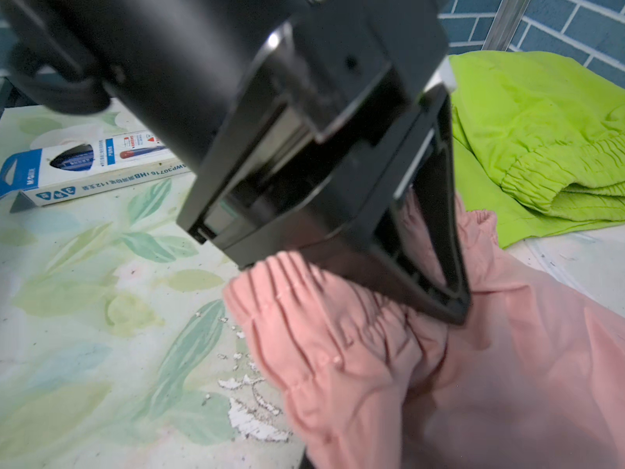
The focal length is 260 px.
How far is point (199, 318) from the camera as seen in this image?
0.173 meters

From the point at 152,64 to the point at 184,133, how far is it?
0.015 metres

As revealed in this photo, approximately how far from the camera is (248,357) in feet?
0.520

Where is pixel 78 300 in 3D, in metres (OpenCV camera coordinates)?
(-0.144, 0.039, 0.181)

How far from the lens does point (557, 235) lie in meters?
0.214

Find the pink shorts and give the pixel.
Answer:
(549, 366)

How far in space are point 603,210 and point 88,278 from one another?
0.419m

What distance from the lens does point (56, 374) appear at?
15.6 cm

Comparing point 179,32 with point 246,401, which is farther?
point 246,401

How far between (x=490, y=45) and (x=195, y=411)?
2.214ft

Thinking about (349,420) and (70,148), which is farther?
(70,148)

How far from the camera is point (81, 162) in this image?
9.12 inches

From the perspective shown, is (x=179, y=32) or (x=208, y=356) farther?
(x=208, y=356)

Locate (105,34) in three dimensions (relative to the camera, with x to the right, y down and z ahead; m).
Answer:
(-0.048, -0.044, 0.070)

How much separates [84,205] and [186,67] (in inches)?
8.54

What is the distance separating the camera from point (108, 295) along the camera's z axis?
18.3cm

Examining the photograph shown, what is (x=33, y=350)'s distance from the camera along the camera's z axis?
164 millimetres

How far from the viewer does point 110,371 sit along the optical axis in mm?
157
